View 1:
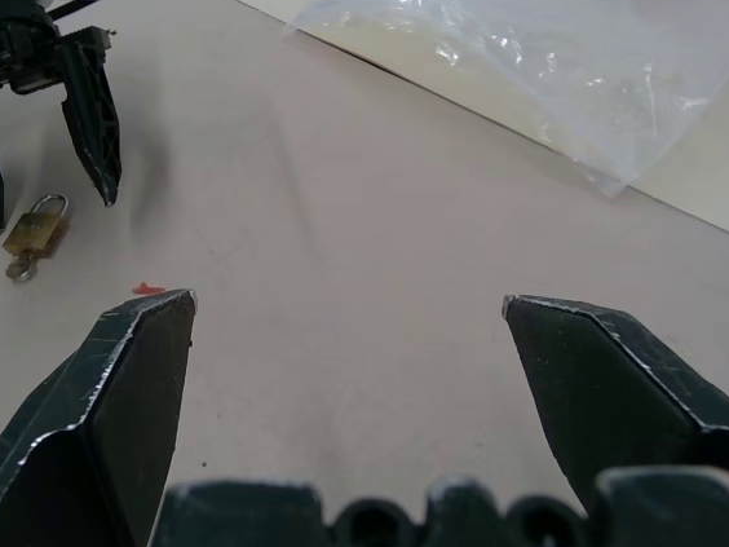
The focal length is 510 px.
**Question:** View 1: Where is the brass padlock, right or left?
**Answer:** left

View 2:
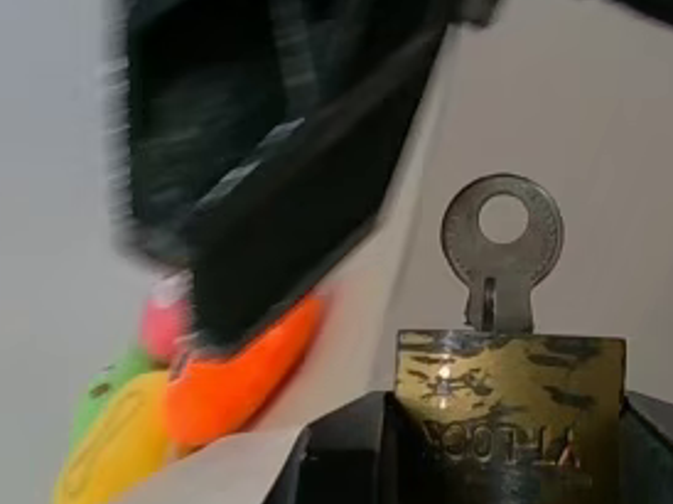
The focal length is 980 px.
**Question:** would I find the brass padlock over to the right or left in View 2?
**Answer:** right

